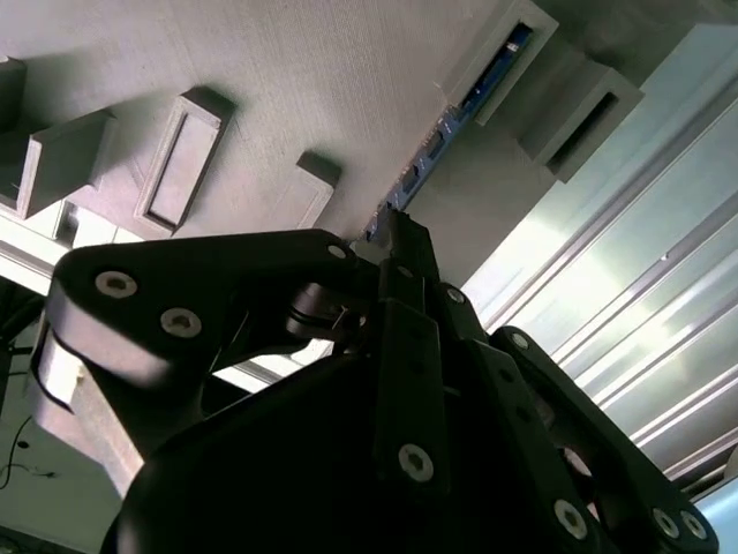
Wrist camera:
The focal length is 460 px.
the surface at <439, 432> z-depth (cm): 7.5
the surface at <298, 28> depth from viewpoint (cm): 15.6
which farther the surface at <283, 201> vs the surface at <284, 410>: surface at <283, 201>
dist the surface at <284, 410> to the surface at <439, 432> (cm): 2.6
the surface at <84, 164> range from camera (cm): 17.8
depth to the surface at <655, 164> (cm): 18.0
